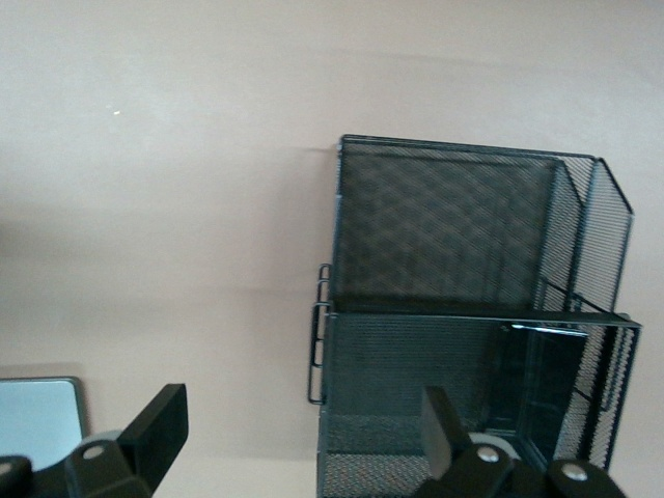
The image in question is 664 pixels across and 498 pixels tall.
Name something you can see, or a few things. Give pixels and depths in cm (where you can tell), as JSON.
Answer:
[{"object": "basket", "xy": [457, 310]}, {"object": "laptop", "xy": [40, 414], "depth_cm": 45.9}]

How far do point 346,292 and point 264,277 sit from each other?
9.3 centimetres

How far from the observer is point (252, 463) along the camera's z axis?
49.2cm

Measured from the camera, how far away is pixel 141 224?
16.97 inches

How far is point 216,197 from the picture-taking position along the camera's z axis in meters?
0.429

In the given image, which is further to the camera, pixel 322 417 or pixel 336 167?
pixel 336 167

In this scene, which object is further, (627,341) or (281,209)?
(281,209)

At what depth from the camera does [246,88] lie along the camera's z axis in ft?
1.344

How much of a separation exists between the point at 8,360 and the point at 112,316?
0.132 m

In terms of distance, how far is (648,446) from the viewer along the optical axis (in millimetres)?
516

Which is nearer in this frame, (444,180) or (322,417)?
(322,417)

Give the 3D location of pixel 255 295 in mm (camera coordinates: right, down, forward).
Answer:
(-89, 50, 451)

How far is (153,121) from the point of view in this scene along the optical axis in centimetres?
41.2

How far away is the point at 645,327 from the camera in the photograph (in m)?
0.483

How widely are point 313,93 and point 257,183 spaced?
0.359 feet

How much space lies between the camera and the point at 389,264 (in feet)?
1.480

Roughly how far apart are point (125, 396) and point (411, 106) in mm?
463

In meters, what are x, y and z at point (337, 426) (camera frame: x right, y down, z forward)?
(0.004, 0.208, 0.471)
